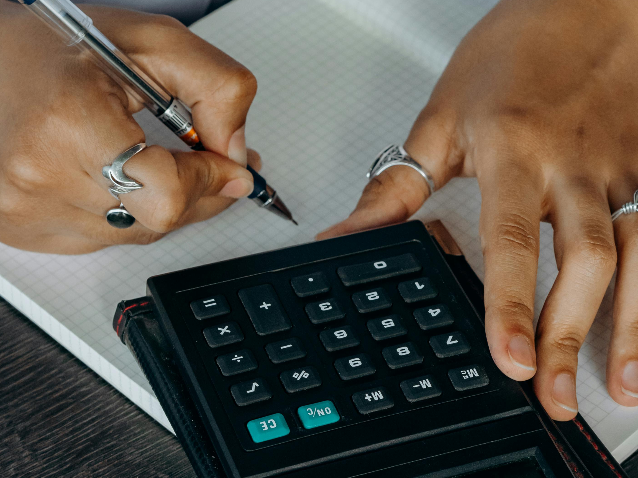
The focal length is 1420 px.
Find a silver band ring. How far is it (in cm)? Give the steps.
Location: (121, 187)
Edges: (117, 228), (127, 148)
Size in the image = √((127 - 117)² + (228 - 148)²) = 81 px
Physical size ≈ 2.2 cm
Depth = focal length × physical size / size in the image = 1420 × 2.2 / 81 = 38.6 cm
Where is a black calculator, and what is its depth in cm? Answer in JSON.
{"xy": [383, 451], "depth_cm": 34.6}
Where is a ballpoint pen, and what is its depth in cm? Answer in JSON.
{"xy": [88, 41], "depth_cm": 39.8}
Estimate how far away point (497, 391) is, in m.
0.364
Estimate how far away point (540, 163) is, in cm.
42.1
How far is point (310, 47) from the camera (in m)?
0.492
